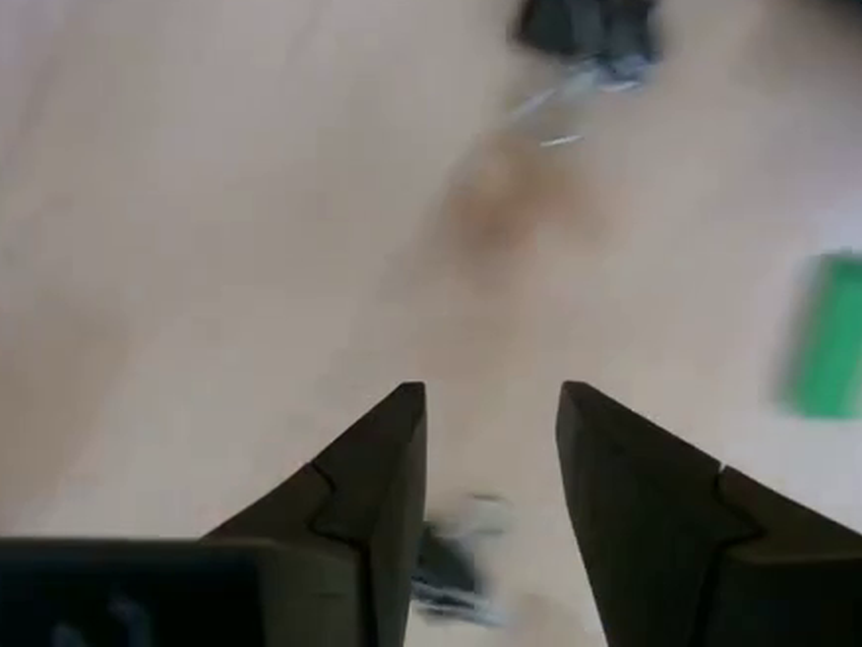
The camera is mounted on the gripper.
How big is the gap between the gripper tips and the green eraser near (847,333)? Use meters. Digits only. 0.148
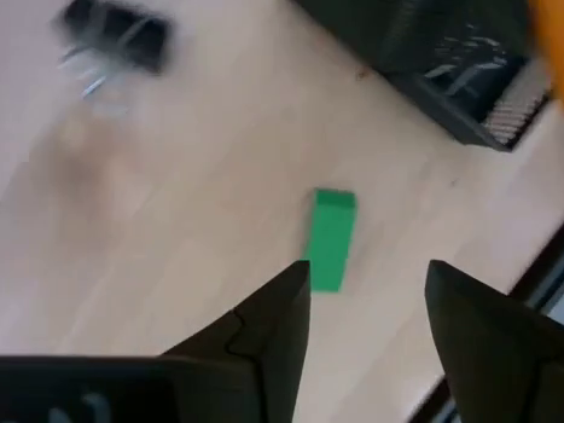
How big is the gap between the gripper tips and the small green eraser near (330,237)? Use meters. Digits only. 0.073
